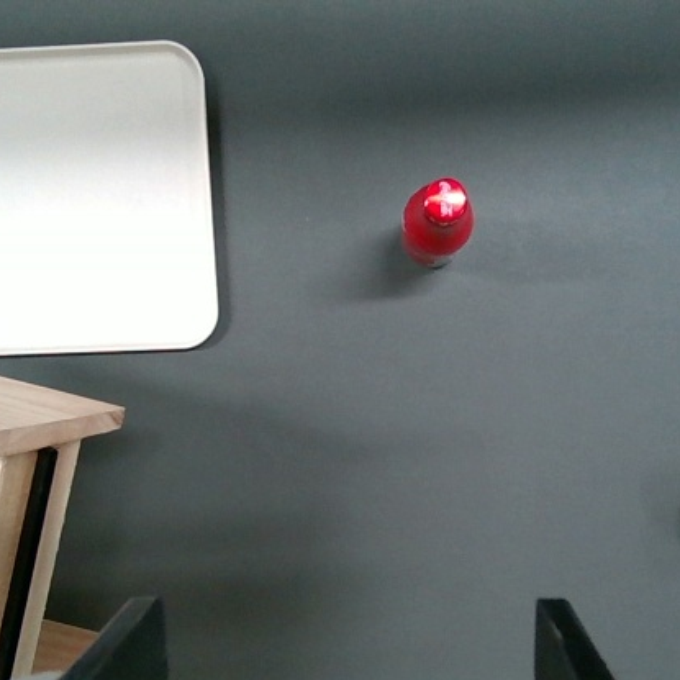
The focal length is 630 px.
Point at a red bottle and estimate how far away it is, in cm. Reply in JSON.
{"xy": [438, 213], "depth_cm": 41.0}
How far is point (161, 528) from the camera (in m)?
0.601
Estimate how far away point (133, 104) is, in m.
0.557
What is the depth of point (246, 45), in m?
0.553
